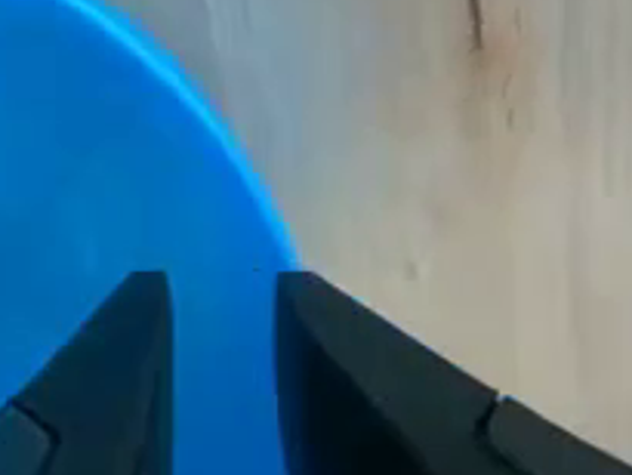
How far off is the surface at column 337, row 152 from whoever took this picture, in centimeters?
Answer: Looks like 15.8 cm.
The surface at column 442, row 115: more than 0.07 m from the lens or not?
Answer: Yep.
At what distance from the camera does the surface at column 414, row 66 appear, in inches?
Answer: 6.0 in.
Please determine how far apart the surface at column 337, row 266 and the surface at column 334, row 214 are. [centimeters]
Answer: That's roughly 0.9 cm.
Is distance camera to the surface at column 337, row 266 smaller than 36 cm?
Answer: Yep.
